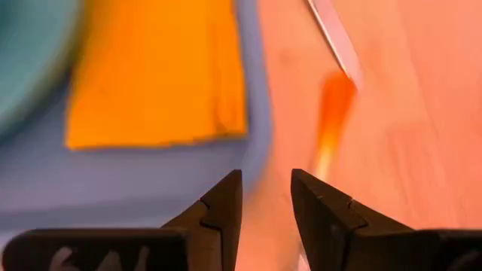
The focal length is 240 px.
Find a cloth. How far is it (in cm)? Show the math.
Pixel: (158, 97)
Opposite edges: (75, 74), (243, 70)
Apparent span = √((243 − 75)² + (74 − 70)²) = 168 px
True span ≈ 12.2 cm
Distance = focal length × true span / apparent span = 240 × 12.2 / 168 = 17.4 cm
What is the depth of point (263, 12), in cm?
19.1
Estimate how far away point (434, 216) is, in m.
0.151
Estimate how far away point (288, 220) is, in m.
0.157
